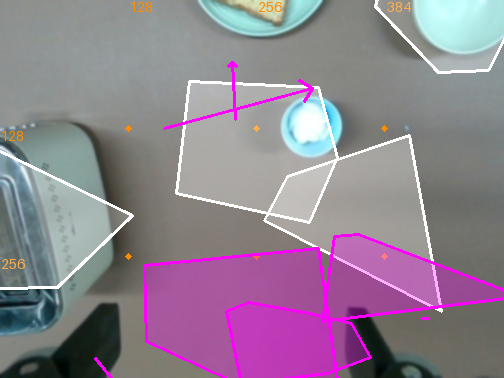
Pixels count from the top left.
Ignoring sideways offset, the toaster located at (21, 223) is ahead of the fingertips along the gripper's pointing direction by 11.1 inches.
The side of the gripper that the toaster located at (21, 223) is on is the left.
